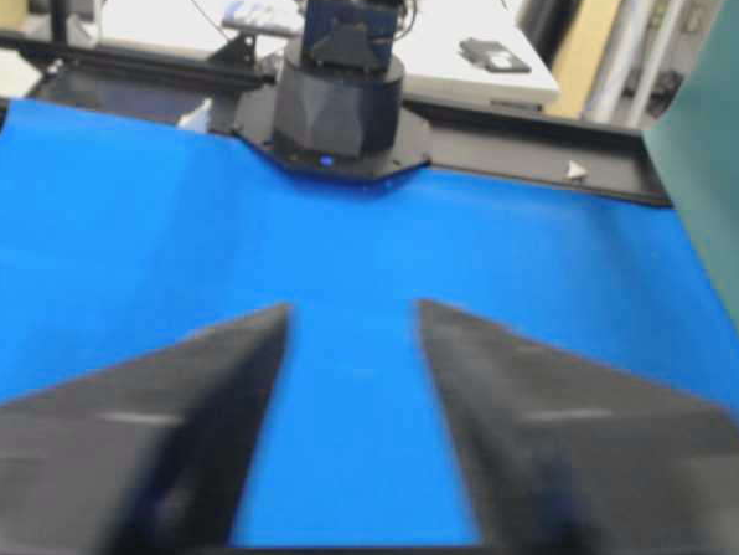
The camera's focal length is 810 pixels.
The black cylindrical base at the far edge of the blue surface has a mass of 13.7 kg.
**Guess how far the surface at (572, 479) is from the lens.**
About 8.0cm.

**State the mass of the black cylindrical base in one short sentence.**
The black cylindrical base has a mass of 13.7 kg.

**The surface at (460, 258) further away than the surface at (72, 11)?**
Nope.

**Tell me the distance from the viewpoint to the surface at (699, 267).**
About 75.6cm.

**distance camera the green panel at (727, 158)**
About 76.5cm.

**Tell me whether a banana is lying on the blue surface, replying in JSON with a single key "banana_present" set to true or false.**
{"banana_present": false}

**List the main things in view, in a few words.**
Gripper fingers, blue surface, black cylindrical base, white tabletop, green panel

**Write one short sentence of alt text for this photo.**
A robot gripper's blurry dark fingers hover over an empty blue work surface, with a black robot base mounted at the far edge.

